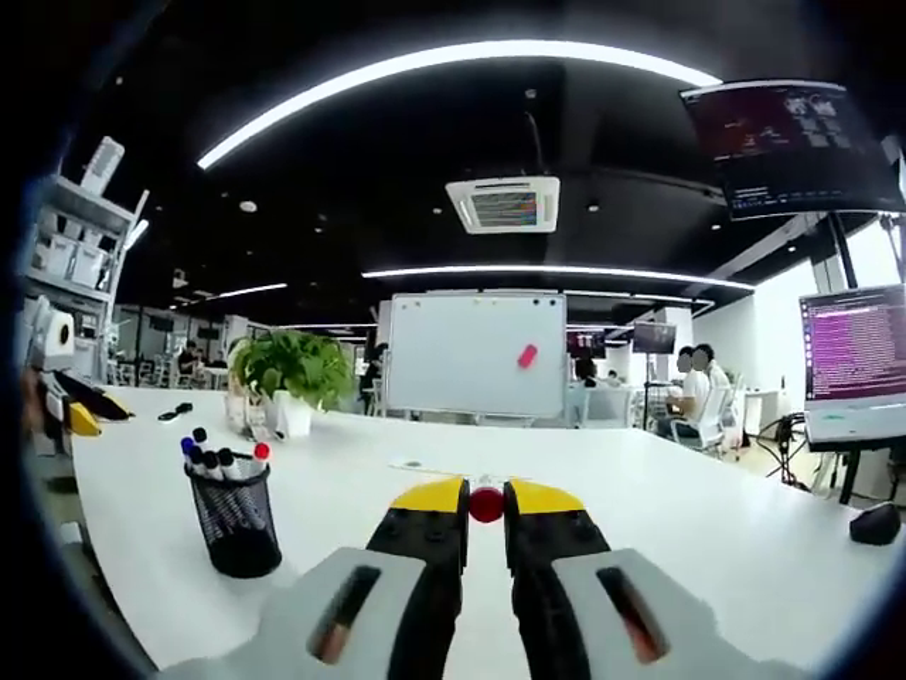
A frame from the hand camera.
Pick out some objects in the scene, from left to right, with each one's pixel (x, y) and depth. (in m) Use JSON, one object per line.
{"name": "green potted plant", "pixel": [296, 373], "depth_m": 0.650}
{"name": "whiteboard", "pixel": [501, 353], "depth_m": 1.434}
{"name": "ceiling air conditioner", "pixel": [524, 204], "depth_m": 2.487}
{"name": "computer monitor", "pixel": [579, 343], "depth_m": 3.334}
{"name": "white office chair", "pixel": [608, 407], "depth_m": 2.446}
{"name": "computer monitor", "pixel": [647, 337], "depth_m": 3.037}
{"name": "white office chair", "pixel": [709, 429], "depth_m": 2.149}

